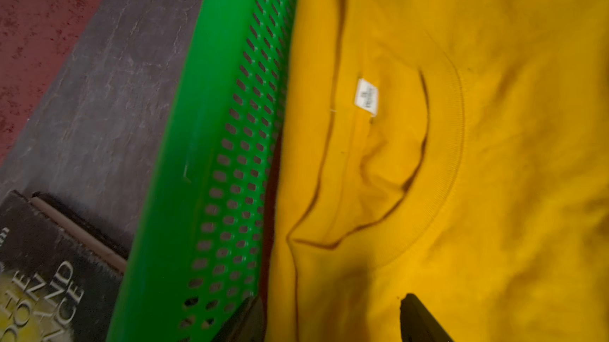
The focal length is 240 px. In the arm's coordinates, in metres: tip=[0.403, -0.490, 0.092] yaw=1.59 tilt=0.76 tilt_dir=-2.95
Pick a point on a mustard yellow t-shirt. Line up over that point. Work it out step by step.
Mustard yellow t-shirt: pixel (507, 146)
Going straight down, the gripper lands at: (337, 294)
Gap right in the picture ≈ 0.090 m
Gap up in the picture ≈ 0.067 m
Picture right, in the arm's axes = (cos(yaw), sin(yaw)) = (cos(1.59), sin(1.59)) = (-0.019, 1.000)
Picture up, in the arm's axes = (-sin(yaw), cos(yaw)) = (-1.000, -0.019)
Move = gap right · picture right + gap up · picture up = 0.090 · (-0.019, 1.000) + 0.067 · (-1.000, -0.019) = (-0.069, 0.089) m
Target = tip + move = (0.403, -0.490) + (-0.069, 0.089) = (0.334, -0.401) m
Distance to move = √((-0.069)² + 0.089²) = 0.113 m
Lined up before moving (within 0.02 m)? 0.113 ≥ 0.02, so no
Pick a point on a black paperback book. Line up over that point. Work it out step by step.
Black paperback book: pixel (49, 291)
Going straight down, the gripper lands at: (337, 294)
Gap right in the picture ≈ -0.226 m
Gap up in the picture ≈ -0.011 m
Picture right, in the arm's axes = (cos(yaw), sin(yaw)) = (cos(1.59), sin(1.59)) = (-0.019, 1.000)
Picture up, in the arm's axes = (-sin(yaw), cos(yaw)) = (-1.000, -0.019)
Move = gap right · picture right + gap up · picture up = -0.226 · (-0.019, 1.000) + (-0.011) · (-1.000, -0.019) = (0.015, -0.226) m
Target = tip + move = (0.403, -0.490) + (0.015, -0.226) = (0.418, -0.716) m
Distance to move = √(0.015² + (-0.226)²) = 0.226 m
Lined up before moving (within 0.02 m)? 0.226 ≥ 0.02, so no
